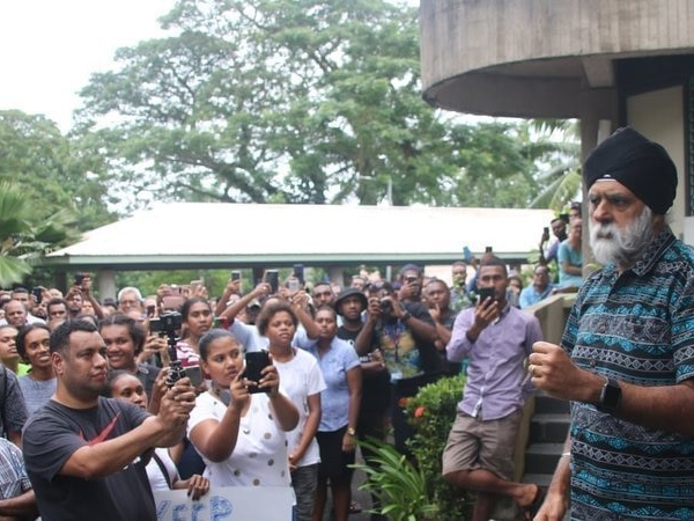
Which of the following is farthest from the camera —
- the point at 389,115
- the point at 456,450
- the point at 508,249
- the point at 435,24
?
the point at 389,115

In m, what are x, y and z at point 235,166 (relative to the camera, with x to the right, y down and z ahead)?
(-4.09, -3.45, 36.07)

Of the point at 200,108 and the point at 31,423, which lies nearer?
the point at 31,423

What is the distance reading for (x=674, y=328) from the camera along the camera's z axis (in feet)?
9.25

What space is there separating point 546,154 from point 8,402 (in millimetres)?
30176

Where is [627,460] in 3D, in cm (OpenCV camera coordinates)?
(84, 60, 291)

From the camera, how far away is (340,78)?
34146 millimetres

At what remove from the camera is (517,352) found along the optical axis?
7.34m

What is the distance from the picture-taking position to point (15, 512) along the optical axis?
14.5 ft

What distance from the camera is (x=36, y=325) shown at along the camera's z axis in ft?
22.6

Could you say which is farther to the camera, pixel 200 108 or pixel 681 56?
pixel 200 108

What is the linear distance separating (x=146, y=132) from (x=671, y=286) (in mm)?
34624

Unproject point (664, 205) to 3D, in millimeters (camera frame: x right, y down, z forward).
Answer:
(987, -171, 3023)

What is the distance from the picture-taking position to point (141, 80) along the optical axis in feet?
124

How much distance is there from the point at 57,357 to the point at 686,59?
7.63 m

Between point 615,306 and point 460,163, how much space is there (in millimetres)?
31122

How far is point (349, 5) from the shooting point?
36387 mm

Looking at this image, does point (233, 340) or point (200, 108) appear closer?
point (233, 340)

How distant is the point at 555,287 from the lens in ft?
36.2

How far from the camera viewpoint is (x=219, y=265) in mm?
21621

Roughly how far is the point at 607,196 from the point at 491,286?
424cm

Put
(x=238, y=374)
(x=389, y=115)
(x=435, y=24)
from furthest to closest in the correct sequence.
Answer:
(x=389, y=115)
(x=435, y=24)
(x=238, y=374)

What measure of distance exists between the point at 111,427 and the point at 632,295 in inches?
91.4
